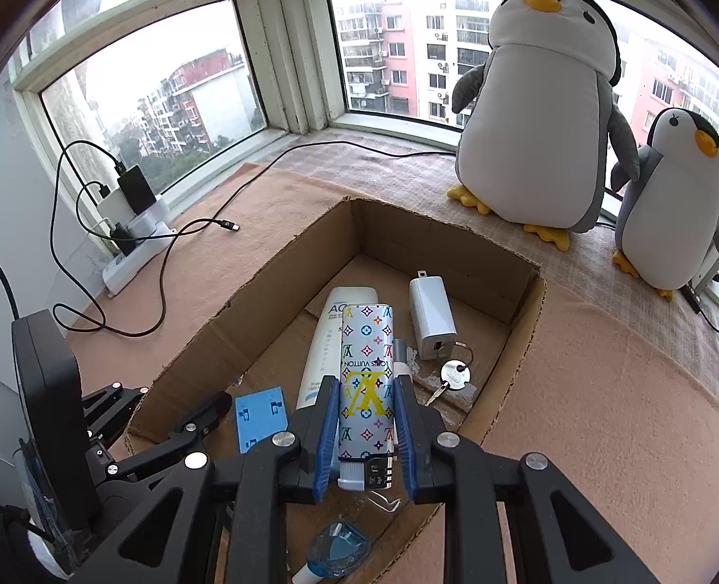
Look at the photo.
The key at (x=454, y=375) sits 180 mm from the camera.
In terms of distance to the camera, between the white tube at (x=324, y=340) and the patterned lighter at (x=367, y=382) the larger belongs to the white tube.
Relative to the charger at (x=433, y=319), the spot at pixel (x=415, y=348) is further back by 30 mm.
From the lens, the open cardboard box at (x=529, y=321) is about 151 mm away.
Of the power strip at (x=133, y=260) and the spot at pixel (x=370, y=231), the one farther from the camera is the power strip at (x=133, y=260).
The camera is separated from the spot at pixel (x=246, y=225) by 338 mm.
The spot at pixel (x=168, y=495) lies at roughly 48 mm from the camera.
